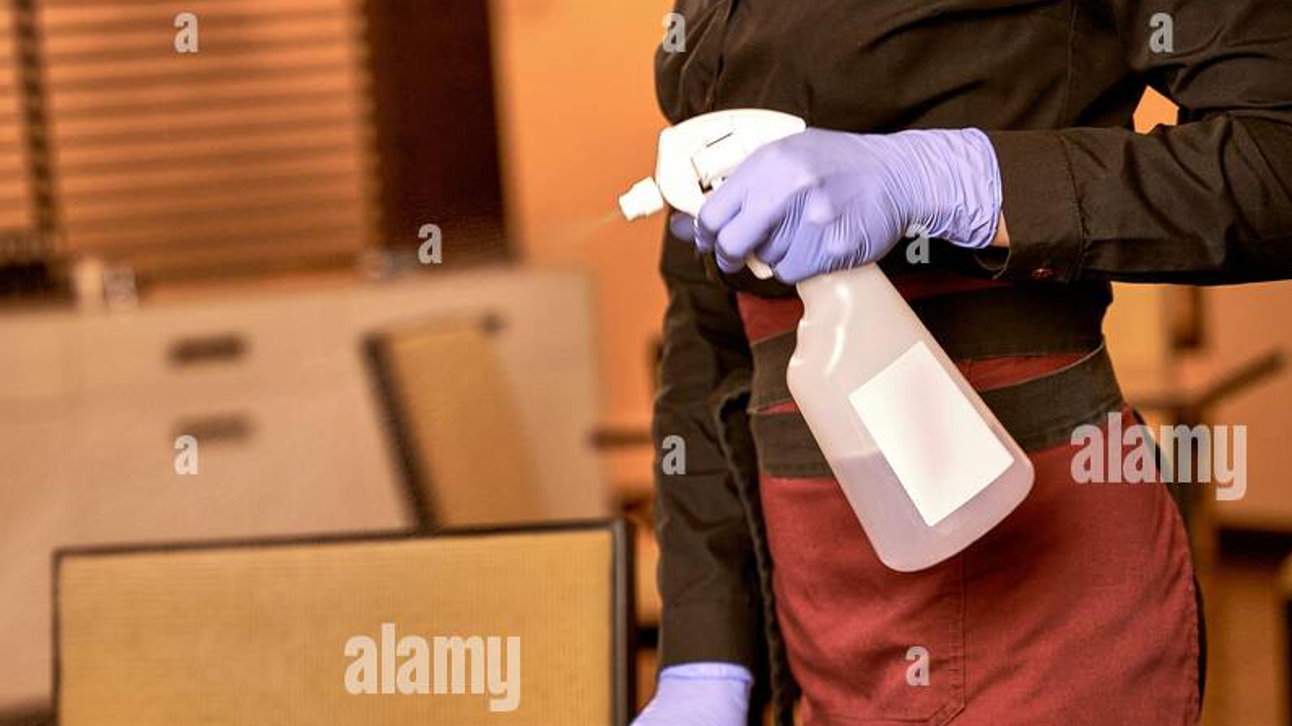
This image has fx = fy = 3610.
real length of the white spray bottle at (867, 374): 0.9 ft.
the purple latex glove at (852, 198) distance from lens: 6.1 ft.
